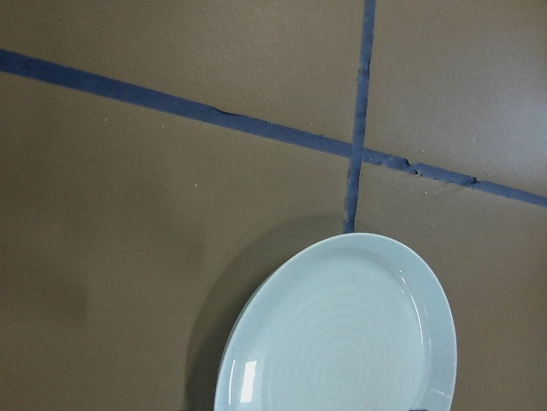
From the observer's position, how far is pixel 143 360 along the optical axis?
206 mm

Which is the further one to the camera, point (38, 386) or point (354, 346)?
point (354, 346)

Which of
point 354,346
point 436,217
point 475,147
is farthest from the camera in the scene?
point 475,147

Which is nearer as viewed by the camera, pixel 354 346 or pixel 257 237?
pixel 257 237

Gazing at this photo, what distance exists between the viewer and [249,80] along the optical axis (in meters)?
0.236

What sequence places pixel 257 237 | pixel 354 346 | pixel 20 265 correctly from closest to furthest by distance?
pixel 20 265
pixel 257 237
pixel 354 346

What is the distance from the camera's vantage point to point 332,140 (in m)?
0.265

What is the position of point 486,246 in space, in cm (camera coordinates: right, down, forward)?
(18.4, 3.3, 34.3)

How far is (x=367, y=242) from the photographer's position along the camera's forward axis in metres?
0.259

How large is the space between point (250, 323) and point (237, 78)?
14.1cm

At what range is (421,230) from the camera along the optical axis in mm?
305

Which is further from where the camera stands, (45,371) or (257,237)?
(257,237)

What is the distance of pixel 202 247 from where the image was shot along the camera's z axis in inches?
8.73

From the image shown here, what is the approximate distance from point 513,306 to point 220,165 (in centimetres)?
30.4

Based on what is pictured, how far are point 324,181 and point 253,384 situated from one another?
132mm

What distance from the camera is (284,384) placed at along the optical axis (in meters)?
0.242

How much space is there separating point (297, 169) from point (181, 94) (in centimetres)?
8.3

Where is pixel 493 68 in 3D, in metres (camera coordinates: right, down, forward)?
(0.193, -0.123, 0.349)

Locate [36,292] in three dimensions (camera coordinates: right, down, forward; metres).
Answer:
(-0.110, 0.039, 0.184)

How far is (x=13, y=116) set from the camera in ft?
0.589

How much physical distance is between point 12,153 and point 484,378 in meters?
0.381

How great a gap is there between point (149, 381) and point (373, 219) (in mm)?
175

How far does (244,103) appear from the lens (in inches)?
9.22
